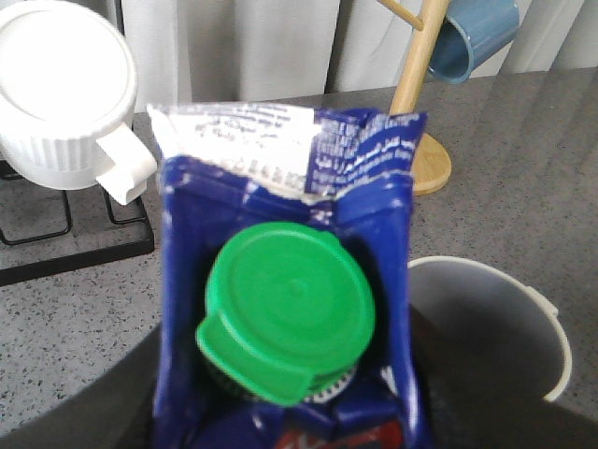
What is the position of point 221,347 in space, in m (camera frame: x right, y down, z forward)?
(-0.013, 0.024, 0.076)

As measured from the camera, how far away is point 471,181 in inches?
18.31

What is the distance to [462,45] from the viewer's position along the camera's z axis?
1.438 ft

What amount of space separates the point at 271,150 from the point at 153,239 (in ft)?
0.884

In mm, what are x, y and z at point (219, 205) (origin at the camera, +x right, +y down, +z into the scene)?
(-16, 0, 89)

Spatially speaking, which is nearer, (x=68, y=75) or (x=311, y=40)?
(x=68, y=75)

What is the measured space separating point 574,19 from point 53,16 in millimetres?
731

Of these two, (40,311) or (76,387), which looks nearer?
(76,387)

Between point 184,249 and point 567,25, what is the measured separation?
0.798 meters

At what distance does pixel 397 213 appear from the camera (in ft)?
0.276

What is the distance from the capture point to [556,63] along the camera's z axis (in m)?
0.762

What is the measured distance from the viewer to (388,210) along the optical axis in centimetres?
8.6

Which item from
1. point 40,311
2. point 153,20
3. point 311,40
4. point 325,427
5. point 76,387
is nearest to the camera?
point 325,427

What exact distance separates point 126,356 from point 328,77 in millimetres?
550

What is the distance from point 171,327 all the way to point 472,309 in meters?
0.206

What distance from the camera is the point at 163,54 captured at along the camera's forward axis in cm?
45.1

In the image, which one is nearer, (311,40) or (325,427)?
(325,427)

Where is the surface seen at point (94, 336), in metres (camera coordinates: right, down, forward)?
(-0.127, 0.082, 0.286)

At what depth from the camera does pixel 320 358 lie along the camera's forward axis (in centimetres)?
7.7

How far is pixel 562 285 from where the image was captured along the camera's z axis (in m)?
0.365

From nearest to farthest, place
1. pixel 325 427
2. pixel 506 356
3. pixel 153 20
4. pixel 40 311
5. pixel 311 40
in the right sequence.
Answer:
1. pixel 325 427
2. pixel 506 356
3. pixel 40 311
4. pixel 153 20
5. pixel 311 40

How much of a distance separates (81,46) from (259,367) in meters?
0.223

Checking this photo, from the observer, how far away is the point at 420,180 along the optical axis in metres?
0.442
